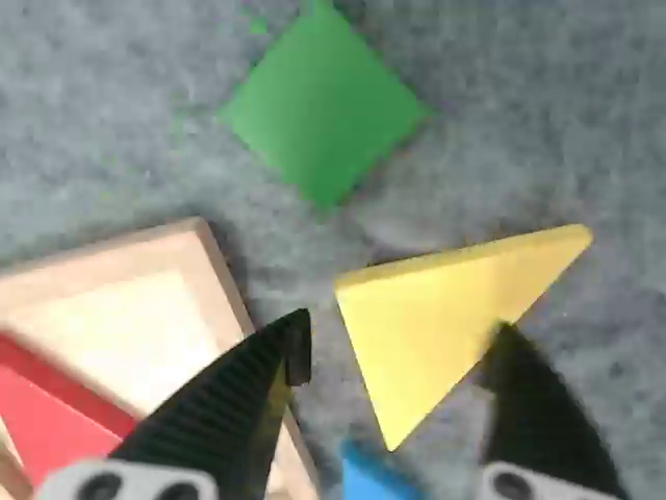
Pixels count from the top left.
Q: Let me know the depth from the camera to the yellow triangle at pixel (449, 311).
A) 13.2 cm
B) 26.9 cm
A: A
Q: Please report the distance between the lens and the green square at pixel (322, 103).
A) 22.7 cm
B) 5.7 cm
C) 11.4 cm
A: C
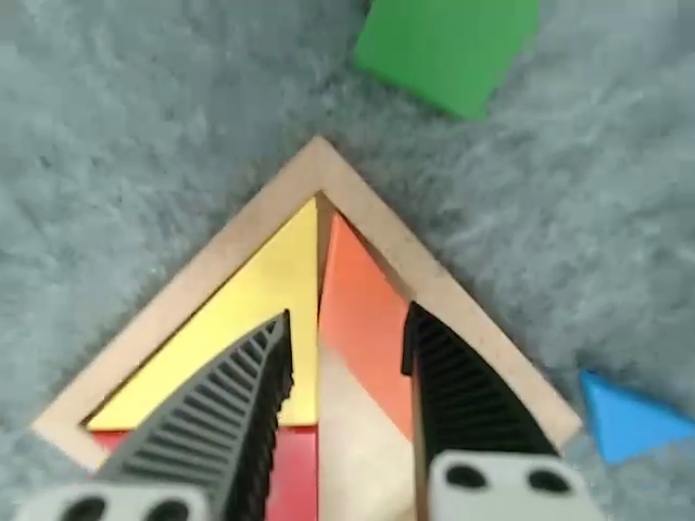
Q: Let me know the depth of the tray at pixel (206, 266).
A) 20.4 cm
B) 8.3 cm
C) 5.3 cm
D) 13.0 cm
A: D
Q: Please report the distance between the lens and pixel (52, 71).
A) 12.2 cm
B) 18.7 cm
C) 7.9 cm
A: A
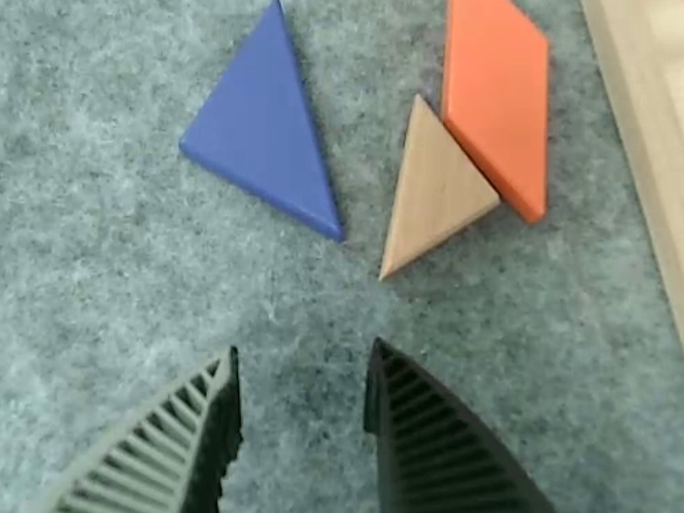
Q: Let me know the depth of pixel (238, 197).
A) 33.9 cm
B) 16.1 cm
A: B
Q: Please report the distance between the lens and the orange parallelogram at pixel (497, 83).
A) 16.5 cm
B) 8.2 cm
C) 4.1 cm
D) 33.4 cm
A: A
